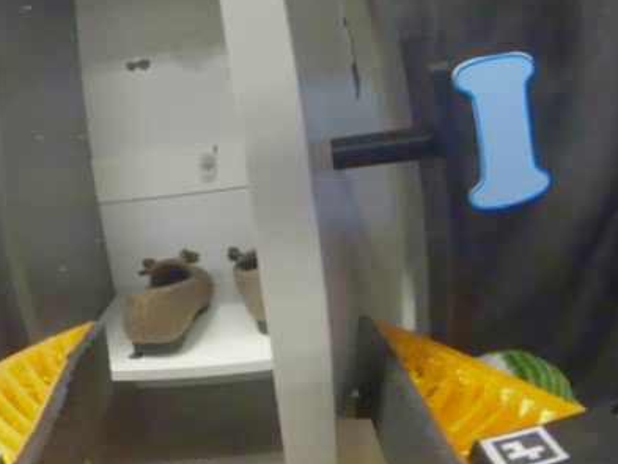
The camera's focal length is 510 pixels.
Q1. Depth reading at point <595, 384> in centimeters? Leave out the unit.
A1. 101.1

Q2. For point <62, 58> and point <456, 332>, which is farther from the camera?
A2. point <456, 332>

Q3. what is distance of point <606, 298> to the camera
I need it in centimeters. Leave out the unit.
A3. 95.1

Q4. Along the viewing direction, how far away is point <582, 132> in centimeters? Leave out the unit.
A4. 86.1

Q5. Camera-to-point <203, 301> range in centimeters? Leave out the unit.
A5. 60.2

